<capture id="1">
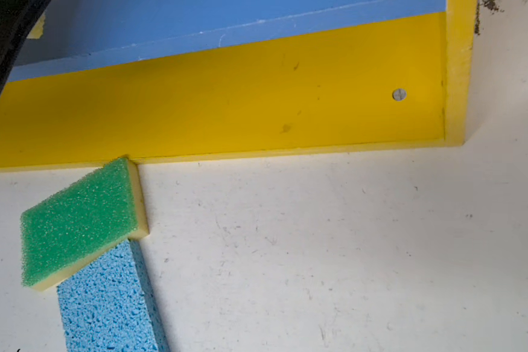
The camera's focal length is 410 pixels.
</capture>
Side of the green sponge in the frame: left.
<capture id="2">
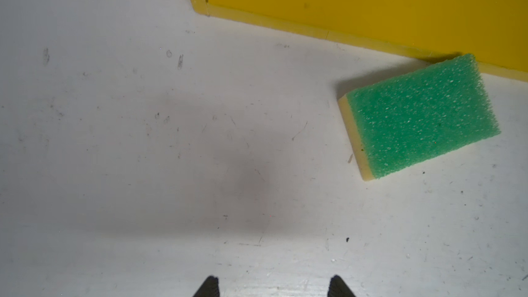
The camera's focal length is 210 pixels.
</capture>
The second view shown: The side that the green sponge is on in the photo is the right.
